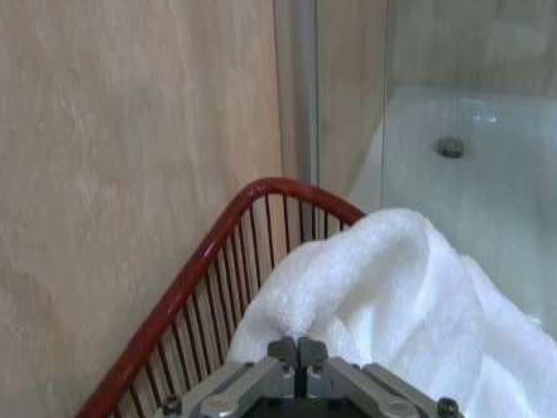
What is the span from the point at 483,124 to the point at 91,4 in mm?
409

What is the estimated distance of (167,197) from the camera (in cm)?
35.8

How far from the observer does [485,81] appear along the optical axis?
458 mm

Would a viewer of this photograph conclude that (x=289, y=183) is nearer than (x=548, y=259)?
Yes

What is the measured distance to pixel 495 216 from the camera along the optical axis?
50.2cm

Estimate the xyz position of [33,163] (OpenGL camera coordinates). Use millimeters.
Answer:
(-144, 20, -240)

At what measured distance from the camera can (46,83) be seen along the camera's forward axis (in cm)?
24.1

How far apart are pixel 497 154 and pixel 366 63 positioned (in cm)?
16.9

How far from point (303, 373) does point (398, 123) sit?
0.390 m

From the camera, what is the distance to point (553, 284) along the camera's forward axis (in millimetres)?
507

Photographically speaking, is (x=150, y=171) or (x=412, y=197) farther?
(x=412, y=197)

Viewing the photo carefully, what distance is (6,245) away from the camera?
233 millimetres

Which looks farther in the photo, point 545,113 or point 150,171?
point 545,113

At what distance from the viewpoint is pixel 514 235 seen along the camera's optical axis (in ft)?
1.645

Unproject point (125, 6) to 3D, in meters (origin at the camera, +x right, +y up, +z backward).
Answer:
(-0.107, 0.106, -0.288)

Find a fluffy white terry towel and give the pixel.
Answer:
[435,336]

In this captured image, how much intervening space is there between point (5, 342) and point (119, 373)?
0.091m

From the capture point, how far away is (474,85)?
464 mm
